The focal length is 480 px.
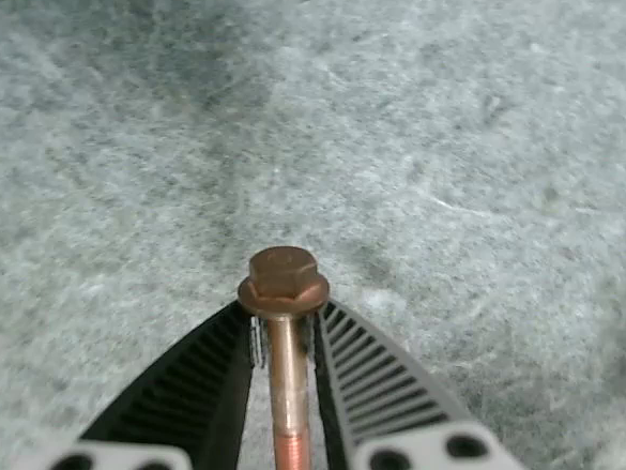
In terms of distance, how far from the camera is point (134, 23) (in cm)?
15.7

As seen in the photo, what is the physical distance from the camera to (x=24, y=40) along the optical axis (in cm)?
15.2

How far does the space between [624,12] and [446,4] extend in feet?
0.244

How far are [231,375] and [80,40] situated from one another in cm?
12.1

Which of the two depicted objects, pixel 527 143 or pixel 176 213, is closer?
pixel 176 213

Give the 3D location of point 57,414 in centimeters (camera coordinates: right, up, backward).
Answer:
(-9.6, -6.8, -18.1)

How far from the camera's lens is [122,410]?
85 millimetres

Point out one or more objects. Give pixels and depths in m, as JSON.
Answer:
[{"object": "copper-coloured hex-head bolt", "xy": [286, 285], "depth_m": 0.114}]

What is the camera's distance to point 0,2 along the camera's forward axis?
14.8cm

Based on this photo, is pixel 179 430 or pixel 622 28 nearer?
pixel 179 430

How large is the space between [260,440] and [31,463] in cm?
14.0

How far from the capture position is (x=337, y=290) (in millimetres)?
191

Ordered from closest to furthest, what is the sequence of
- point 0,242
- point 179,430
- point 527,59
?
point 179,430 < point 0,242 < point 527,59

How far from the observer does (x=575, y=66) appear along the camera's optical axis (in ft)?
0.624

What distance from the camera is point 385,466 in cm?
7.6

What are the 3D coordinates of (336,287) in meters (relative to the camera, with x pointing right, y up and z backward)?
(0.009, -0.021, -0.191)

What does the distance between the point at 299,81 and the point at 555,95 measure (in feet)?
0.334

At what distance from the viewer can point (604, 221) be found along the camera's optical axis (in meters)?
0.208
